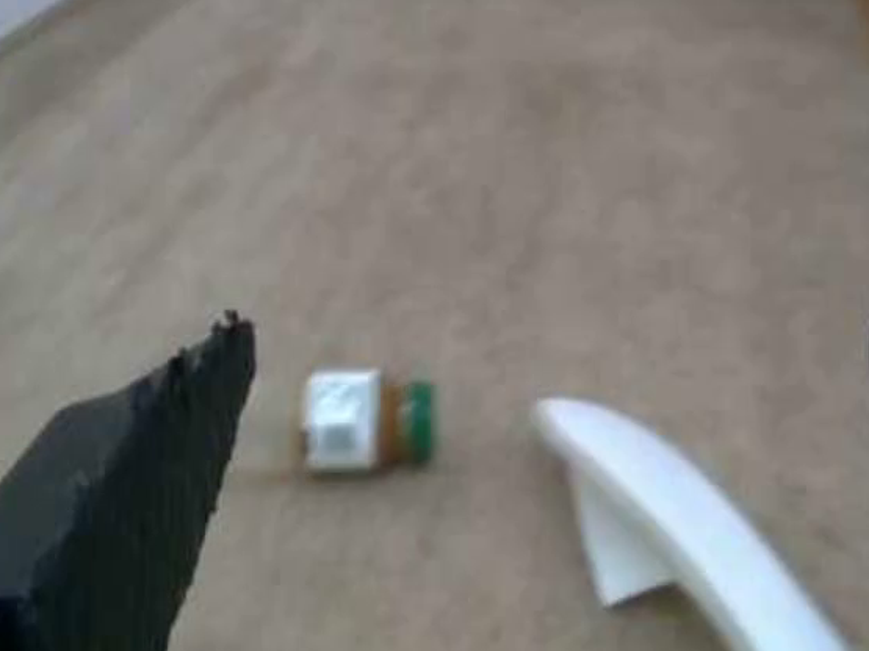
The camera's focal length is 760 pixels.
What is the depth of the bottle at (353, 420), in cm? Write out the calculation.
Actual span ~ 9.1 cm
Edges: (301, 420), (437, 420)
Span in the image = 437 - 301 = 136 px
Depth = focal length * actual span / span in the image = 760 * 9.1 / 136 = 50.9 cm
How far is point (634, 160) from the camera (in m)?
0.837
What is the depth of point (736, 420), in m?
0.580
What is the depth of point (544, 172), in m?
0.814
